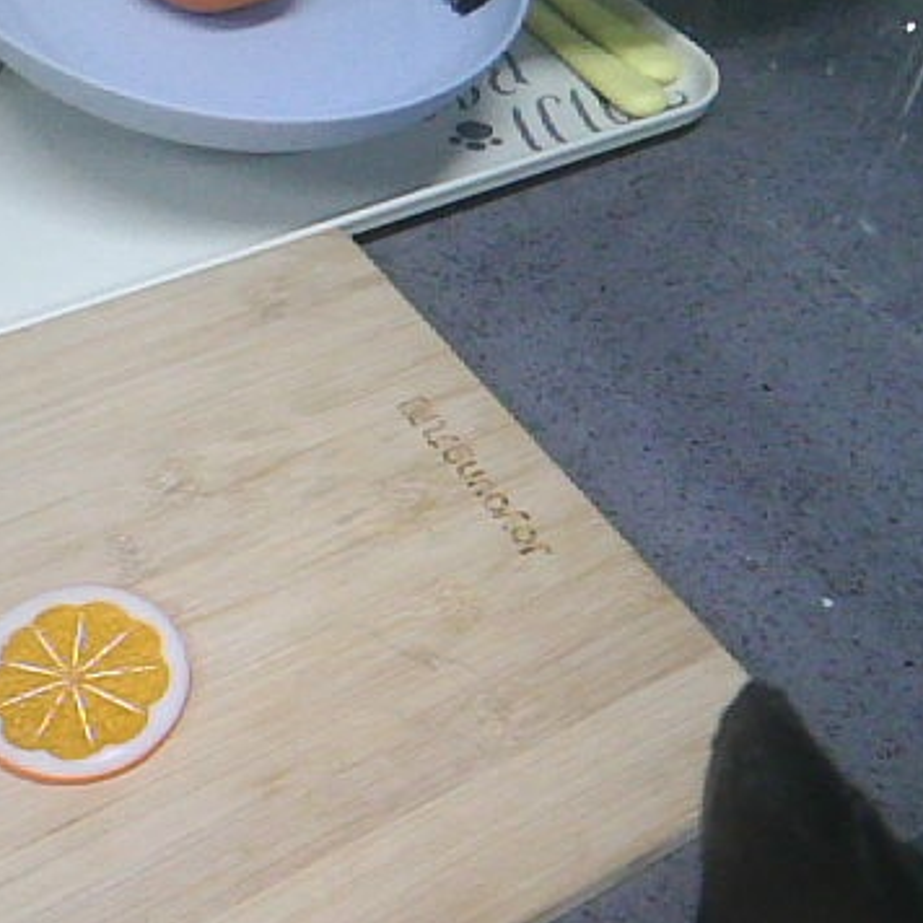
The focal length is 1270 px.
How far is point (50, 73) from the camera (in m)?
0.420
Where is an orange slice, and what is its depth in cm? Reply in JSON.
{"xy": [79, 677], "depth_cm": 32.6}
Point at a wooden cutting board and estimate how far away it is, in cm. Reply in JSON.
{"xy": [452, 716], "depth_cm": 32.7}
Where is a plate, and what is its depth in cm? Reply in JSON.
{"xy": [302, 71], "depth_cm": 48.4}
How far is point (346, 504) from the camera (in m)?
0.369
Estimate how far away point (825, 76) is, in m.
0.543
